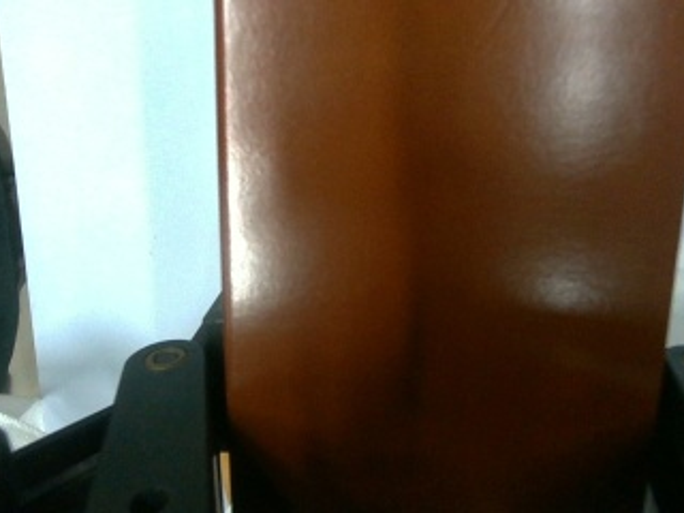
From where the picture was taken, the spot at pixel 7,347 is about 303 mm away.
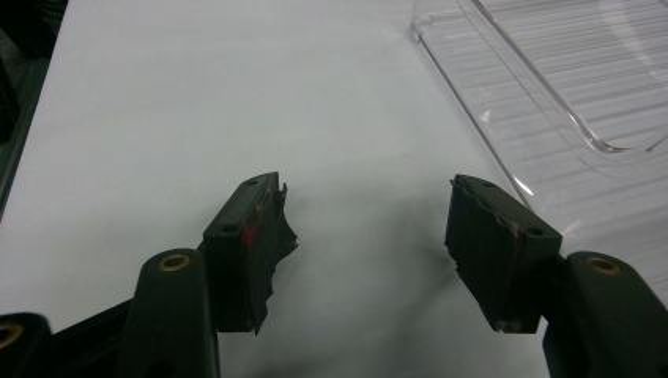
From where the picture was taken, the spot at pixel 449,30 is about 186 mm away.
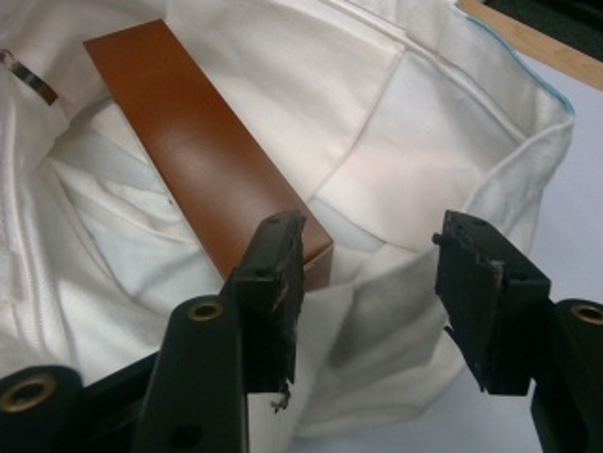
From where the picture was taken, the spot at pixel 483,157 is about 226 mm away.
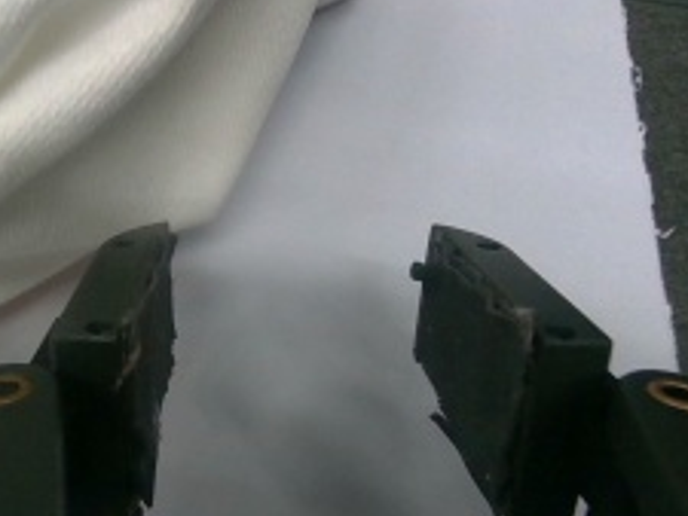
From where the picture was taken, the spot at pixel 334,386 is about 127 mm away.
